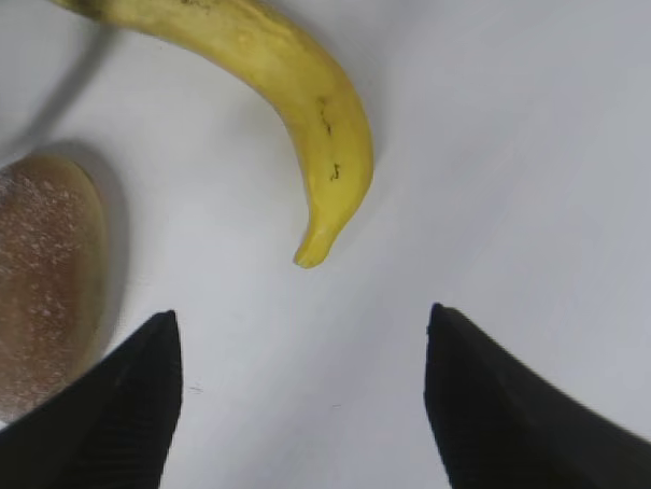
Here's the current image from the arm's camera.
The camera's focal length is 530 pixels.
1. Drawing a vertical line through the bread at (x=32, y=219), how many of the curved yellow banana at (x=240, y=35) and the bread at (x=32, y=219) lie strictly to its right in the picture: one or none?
One.
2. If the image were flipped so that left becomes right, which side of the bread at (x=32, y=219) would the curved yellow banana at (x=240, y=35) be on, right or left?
Left.
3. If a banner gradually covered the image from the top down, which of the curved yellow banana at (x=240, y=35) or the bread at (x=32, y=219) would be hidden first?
The curved yellow banana.
